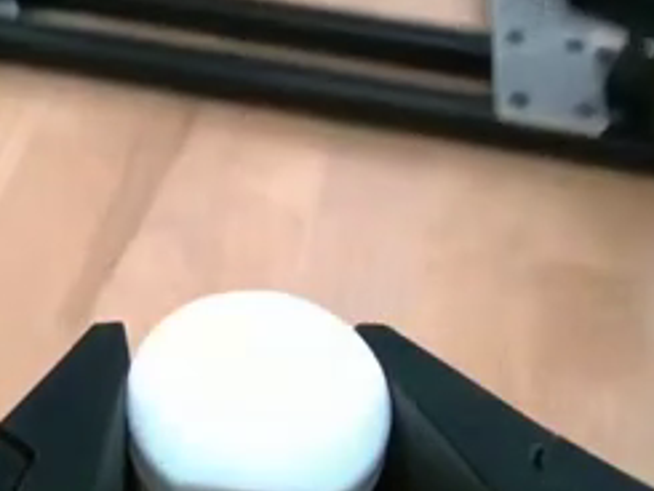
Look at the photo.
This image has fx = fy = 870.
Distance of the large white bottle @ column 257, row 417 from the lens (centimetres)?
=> That's 8.6 centimetres.
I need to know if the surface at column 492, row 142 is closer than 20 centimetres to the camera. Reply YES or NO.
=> NO
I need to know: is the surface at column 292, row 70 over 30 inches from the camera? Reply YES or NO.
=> NO
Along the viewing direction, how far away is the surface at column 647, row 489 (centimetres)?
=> Estimated at 7.2 centimetres.
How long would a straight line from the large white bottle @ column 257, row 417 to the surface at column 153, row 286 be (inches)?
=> Close to 10.7 inches.
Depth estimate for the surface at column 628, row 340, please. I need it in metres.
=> Looks like 0.371 metres.
